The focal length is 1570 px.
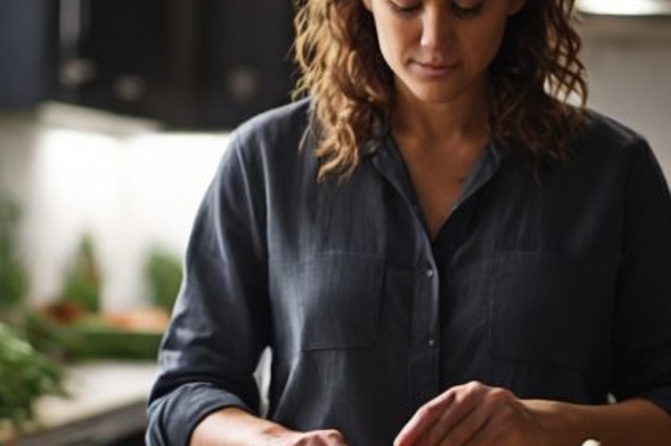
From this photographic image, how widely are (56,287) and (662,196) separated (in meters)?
3.07

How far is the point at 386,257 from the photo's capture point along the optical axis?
75.7 inches

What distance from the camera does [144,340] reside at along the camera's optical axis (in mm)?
4244

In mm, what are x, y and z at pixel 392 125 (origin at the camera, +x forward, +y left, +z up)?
(2019, -74, 126)

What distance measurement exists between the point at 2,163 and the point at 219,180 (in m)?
2.46

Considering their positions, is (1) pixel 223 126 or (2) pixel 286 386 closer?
(2) pixel 286 386

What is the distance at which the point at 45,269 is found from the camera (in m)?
4.65

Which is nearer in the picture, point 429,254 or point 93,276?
point 429,254

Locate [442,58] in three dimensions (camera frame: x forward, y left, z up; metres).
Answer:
(1.82, -0.12, 0.19)

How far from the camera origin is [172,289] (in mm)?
4991

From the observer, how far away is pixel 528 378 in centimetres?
188

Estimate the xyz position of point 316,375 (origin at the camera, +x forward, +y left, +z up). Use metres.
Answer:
(1.92, 0.02, -0.19)

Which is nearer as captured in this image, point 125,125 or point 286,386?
point 286,386

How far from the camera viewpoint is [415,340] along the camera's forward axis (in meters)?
1.90

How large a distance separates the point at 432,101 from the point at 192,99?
2.96 metres

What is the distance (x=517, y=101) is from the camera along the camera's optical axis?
197 centimetres

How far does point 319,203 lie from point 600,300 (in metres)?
0.37

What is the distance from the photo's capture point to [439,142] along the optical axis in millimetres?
2003

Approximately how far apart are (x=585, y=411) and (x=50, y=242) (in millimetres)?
3171

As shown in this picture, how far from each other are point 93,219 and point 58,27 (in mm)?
1032

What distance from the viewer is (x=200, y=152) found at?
5152mm
